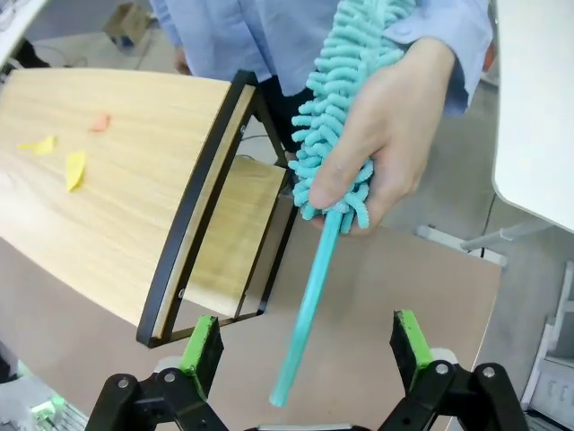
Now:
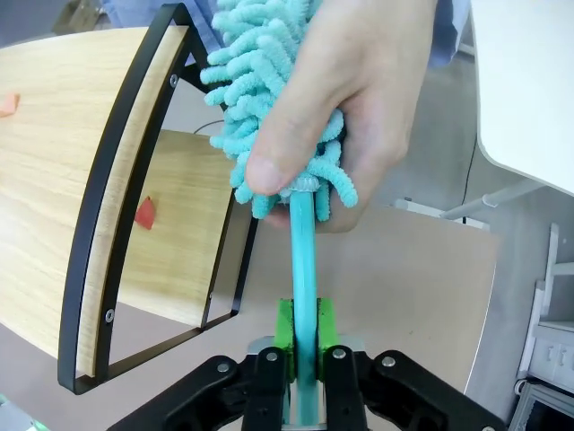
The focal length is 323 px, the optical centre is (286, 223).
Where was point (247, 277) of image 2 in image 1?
[274, 283]
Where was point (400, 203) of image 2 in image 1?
[423, 230]
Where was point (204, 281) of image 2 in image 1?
[241, 280]
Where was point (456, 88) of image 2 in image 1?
[487, 121]
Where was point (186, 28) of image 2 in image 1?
[253, 89]
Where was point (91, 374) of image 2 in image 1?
[159, 336]
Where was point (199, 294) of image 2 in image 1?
[236, 290]
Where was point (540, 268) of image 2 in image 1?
[552, 304]
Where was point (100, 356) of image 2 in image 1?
[169, 323]
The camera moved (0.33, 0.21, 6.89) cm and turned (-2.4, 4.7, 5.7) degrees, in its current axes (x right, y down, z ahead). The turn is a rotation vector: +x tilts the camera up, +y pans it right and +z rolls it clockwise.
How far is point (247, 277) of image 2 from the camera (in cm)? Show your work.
Same point in image 1: (274, 283)
Lens distortion: small
Corrected for the turn = (274, 283) rotated by (2.4, -4.7, -5.7) degrees = (253, 272)
Disparity in x = 253 - 247 = 6 px, too small to triangulate
Depth by eye ~ 47.2 cm
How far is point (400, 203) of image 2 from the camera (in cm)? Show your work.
Same point in image 1: (423, 230)
Lens distortion: too large to triangulate
Depth by eye ~ 131.0 cm
